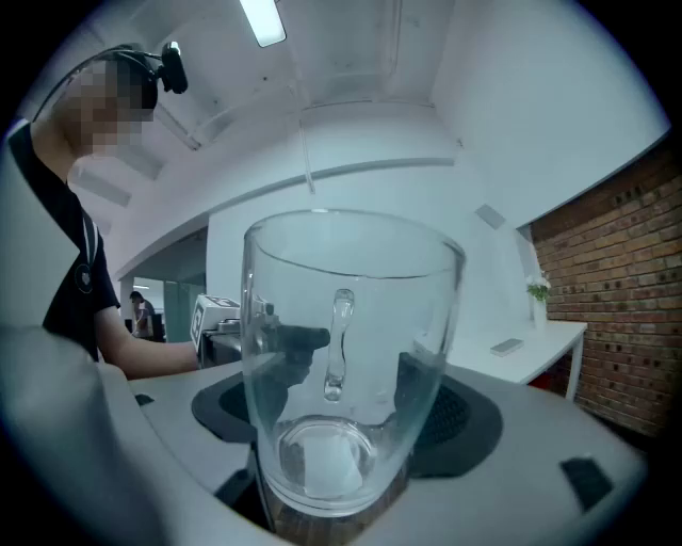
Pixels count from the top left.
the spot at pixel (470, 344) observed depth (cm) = 86.1
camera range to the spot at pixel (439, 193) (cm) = 104.0
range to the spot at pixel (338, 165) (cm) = 108.3
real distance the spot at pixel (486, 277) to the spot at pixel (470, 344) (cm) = 48.3
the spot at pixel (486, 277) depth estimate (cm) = 91.7
